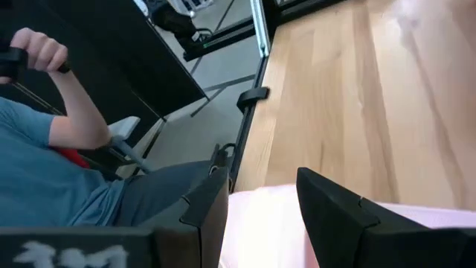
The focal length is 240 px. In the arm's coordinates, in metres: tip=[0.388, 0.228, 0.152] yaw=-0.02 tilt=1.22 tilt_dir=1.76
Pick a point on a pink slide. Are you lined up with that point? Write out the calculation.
Pink slide: pixel (260, 227)
Where the gripper would land if lowered vertically: below the image
Gap right in the image ≈ -0.052 m
Gap up in the image ≈ 0.030 m
Image right, in the arm's axes = (cos(yaw), sin(yaw)) = (cos(-0.02), sin(-0.02)) = (1.000, -0.020)
Image up, in the arm's axes = (-sin(yaw), cos(yaw)) = (0.020, 1.000)
Move = gap right × image right + gap up × image up = -0.052 × (1.000, -0.020) + 0.030 × (0.020, 1.000) = (-0.051, 0.031) m
Goal = tip + move = (0.388, 0.228) + (-0.051, 0.031) = (0.337, 0.259) m
Distance to move = √((-0.051)² + 0.031²) = 0.060 m
Lined up (within 0.02 m)? 0.060 ≥ 0.02, so no
